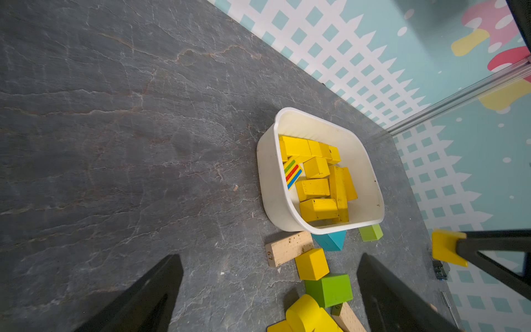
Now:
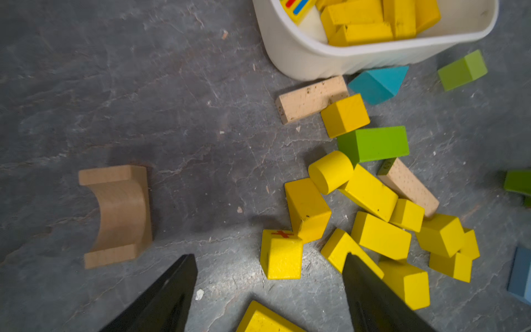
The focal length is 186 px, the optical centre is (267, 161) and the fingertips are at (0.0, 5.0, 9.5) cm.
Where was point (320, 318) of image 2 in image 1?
out of view
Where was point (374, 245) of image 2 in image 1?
out of view
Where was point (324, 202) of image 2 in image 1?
out of view
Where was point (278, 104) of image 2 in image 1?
[267, 249]
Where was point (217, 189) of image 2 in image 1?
out of view
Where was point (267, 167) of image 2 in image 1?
[254, 310]
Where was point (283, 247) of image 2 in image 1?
out of view
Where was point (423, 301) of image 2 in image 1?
out of view
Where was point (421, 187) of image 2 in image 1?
[361, 327]
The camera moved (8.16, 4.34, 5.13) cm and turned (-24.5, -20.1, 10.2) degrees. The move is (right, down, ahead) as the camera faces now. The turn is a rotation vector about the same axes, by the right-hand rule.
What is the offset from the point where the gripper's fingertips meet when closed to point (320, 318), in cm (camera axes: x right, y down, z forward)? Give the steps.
Same point in image 1: out of view, so can't triangulate
Estimated depth ≈ 17.7 cm
Right of the camera ≈ 5.0 cm
Down from the camera ≈ 14.1 cm
Offset = (right, down, depth) - fingertips = (5.0, 14.1, 17.7) - (0.0, 5.0, 9.5) = (5.0, 9.1, 8.2) cm
Between the fingers? no
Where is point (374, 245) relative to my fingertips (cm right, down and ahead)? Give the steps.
Same point in image 1: out of view, so can't triangulate
Estimated depth ≈ 18.3 cm
Right of the camera ≈ 10.5 cm
Down from the camera ≈ 7.8 cm
Offset = (right, down, depth) - fingertips = (10.5, 7.8, 18.3) - (0.0, 5.0, 9.5) = (10.5, 2.8, 8.8) cm
Between the fingers? no
